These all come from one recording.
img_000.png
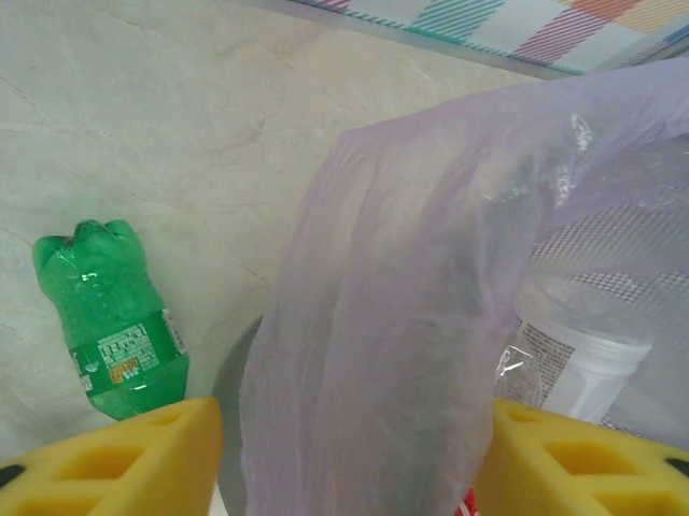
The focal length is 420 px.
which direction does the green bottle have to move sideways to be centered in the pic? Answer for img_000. right
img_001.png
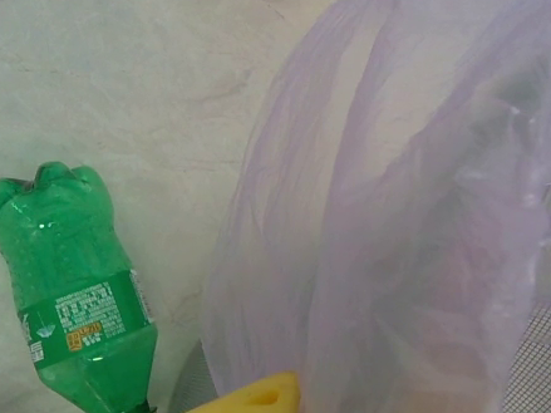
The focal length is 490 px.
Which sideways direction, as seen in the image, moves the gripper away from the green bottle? right
